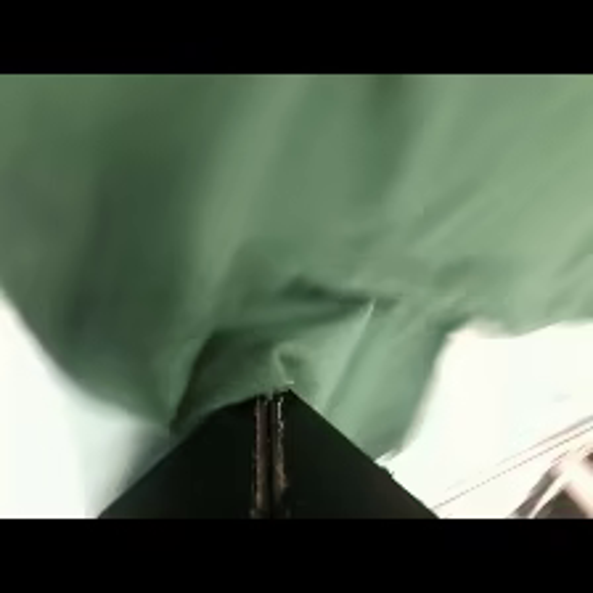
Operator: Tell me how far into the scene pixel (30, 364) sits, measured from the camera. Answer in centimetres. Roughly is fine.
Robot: 17 centimetres
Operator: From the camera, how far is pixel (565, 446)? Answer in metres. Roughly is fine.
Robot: 0.59 metres
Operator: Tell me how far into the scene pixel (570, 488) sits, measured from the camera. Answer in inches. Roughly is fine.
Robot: 27 inches
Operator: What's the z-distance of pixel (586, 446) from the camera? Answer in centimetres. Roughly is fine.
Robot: 64 centimetres
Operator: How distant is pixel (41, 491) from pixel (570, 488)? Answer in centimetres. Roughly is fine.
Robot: 64 centimetres
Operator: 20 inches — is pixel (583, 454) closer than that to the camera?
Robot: No
